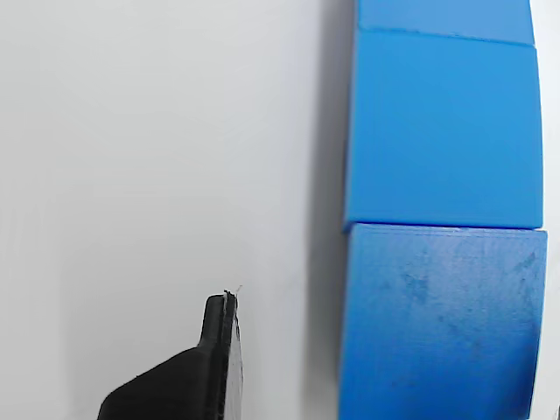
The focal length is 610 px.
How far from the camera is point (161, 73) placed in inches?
7.89

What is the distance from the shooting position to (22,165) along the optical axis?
198 millimetres

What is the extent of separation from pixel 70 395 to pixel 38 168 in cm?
8.2

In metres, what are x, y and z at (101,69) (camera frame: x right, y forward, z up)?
(-0.070, 0.202, 0.052)

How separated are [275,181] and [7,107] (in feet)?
0.352

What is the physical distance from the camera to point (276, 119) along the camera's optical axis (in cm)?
19.8

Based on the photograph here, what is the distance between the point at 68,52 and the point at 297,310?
12.5 cm

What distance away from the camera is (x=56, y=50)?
0.665ft

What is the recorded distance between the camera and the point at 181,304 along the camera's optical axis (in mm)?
192

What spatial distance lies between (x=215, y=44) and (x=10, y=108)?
0.271 feet

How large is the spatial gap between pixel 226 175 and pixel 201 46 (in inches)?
1.85

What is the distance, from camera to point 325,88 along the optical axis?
199 mm

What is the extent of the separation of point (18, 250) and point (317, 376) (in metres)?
0.114

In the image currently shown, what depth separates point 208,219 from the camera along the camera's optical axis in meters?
0.195

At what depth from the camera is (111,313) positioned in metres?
0.192

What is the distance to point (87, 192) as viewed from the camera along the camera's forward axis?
19.7cm

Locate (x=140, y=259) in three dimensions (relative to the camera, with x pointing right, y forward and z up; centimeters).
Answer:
(-5.2, 19.4, -1.6)

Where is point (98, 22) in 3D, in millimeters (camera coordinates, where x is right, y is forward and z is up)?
(-74, 203, 71)
